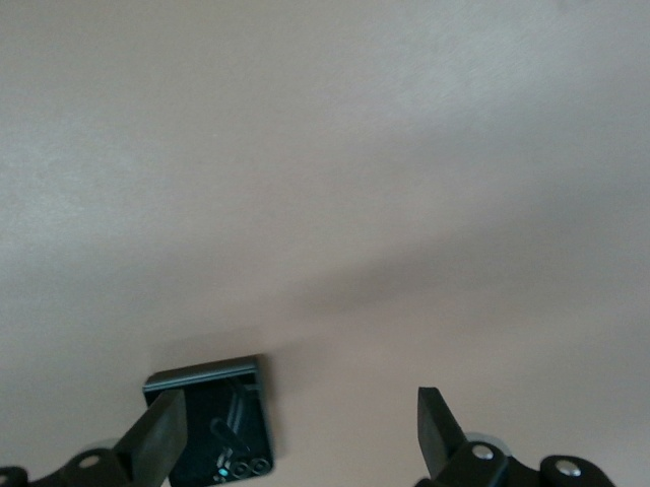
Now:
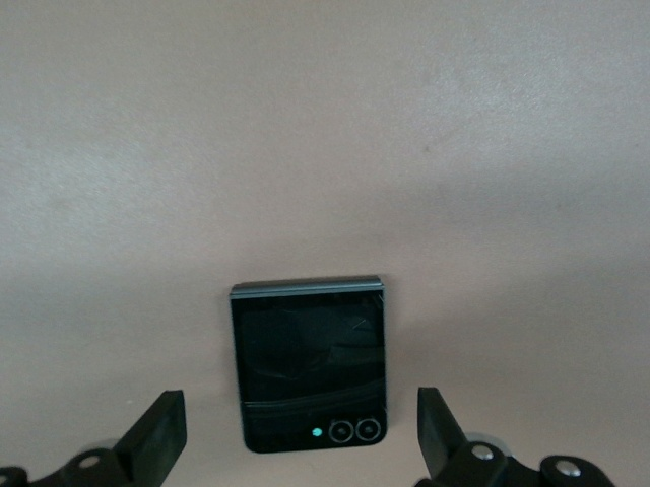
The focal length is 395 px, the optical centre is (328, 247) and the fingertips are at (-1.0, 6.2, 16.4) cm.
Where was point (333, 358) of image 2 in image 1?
[227, 421]
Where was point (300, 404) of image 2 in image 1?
[207, 454]
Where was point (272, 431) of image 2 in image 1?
[190, 475]
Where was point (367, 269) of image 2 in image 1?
[249, 350]
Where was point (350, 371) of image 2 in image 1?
[241, 429]
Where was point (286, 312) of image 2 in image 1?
[189, 395]
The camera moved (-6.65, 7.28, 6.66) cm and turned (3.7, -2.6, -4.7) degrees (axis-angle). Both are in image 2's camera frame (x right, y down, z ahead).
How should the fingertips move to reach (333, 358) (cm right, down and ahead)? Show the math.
In image 1: (227, 421)
Lens distortion: small
Without the rotation = (227, 421) rotated by (-3.7, 2.6, 4.7) degrees = (228, 442)
Disparity in x = 228 − 333 = -105 px
Pixels from centre = 228 − 328 = -100 px
Depth = (focal length × move right − pixels from centre × move ahead) / disparity = (395 × (-6.65) − (-100) × 6.66) / (-105) = (-2626.75 − (-666)) / (-105) = -1960.75 / (-105) = 18.7 cm
Right of the camera = (x − centre x) × depth / focal length = (333 − 328) × 18.7 / 395 = 0.2 cm
Down from the camera = (y − centre y) × depth / focal length = (358 − 247) × 18.7 / 395 = 5.3 cm
From the fingertips = (right, down, depth) − fingertips = (0.2, 5.3, 18.7) − (-1.0, 6.2, 16.4) = (1.2, -0.9, 2.3) cm
Between the fingers? no
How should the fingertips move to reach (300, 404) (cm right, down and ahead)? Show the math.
In image 1: (207, 454)
Lens distortion: small
Without the rotation = (207, 454) rotated by (-3.7, 2.6, 4.7) degrees = (205, 474)
Disparity in x = 205 − 300 = -95 px
Pixels from centre = 205 − 328 = -123 px
Depth = (focal length × move right − pixels from centre × move ahead) / disparity = (395 × (-6.65) − (-123) × 6.66) / (-95) = (-2626.75 − (-819.18)) / (-95) = -1807.57 / (-95) = 19.0 cm
Right of the camera = (x − centre x) × depth / focal length = (300 − 328) × 19.0 / 395 = -1.3 cm
Down from the camera = (y − centre y) × depth / focal length = (404 − 247) × 19.0 / 395 = 7.6 cm
From the fingertips = (right, down, depth) − fingertips = (-1.3, 7.6, 19.0) − (-1.0, 6.2, 16.4) = (-0.3, 1.4, 2.6) cm
Between the fingers? no
